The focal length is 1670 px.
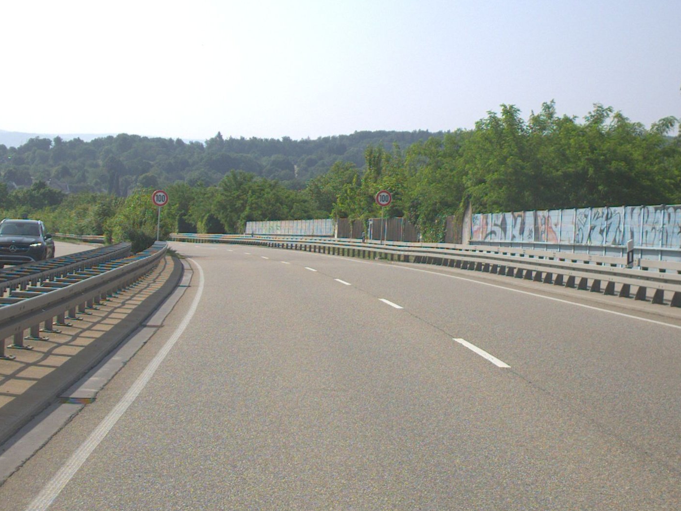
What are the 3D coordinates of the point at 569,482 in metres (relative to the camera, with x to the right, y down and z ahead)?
(1.37, 1.35, 10.04)

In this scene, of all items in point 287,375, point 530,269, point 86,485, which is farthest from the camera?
point 530,269

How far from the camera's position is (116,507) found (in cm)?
900

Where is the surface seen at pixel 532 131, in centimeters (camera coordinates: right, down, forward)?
(751, -482, 6513)

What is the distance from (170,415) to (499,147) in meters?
54.0

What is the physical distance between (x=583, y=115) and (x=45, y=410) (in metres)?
58.3

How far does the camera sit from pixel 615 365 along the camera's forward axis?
18.2 meters

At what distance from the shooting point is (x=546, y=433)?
12.3 metres

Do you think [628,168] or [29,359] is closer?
[29,359]

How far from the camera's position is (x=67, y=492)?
9.43 meters

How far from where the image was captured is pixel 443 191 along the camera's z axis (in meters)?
79.8

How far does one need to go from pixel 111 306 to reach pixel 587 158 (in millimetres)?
42810

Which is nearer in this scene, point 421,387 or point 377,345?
point 421,387

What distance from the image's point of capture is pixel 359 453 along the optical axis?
11.1m

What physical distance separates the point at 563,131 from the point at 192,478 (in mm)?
58453

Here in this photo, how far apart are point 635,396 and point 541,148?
53273 millimetres

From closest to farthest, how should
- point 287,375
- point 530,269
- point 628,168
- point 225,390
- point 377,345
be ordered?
point 225,390, point 287,375, point 377,345, point 530,269, point 628,168

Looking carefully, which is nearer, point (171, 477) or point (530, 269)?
point (171, 477)

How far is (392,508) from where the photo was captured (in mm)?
9040

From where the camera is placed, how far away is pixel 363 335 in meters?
22.5

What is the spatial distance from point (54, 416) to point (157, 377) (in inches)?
128

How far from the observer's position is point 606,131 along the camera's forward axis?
66.8m

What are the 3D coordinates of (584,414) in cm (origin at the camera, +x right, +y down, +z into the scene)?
(198, 128, 1352)
